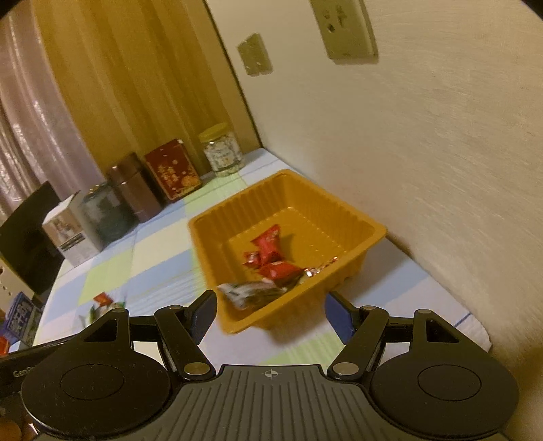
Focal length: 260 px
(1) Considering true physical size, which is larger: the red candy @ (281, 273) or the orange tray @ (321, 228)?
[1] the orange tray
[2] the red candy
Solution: 1
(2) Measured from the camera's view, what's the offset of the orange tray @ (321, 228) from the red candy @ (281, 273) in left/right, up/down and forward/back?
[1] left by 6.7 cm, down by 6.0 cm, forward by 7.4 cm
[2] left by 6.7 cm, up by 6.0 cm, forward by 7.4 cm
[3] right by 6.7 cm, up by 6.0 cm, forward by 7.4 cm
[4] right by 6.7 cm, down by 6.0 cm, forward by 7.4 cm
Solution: 3
